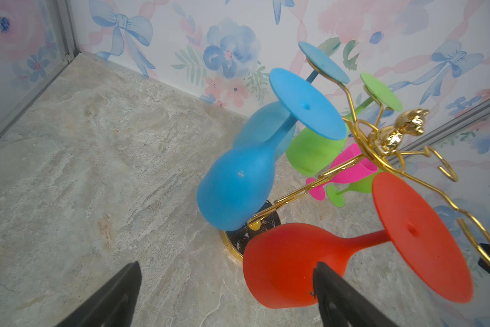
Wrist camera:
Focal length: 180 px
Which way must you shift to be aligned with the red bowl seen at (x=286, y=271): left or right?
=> Right
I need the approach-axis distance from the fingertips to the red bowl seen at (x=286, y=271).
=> 54 mm
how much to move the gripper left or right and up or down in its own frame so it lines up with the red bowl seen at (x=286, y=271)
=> 59 mm right, 76 mm down
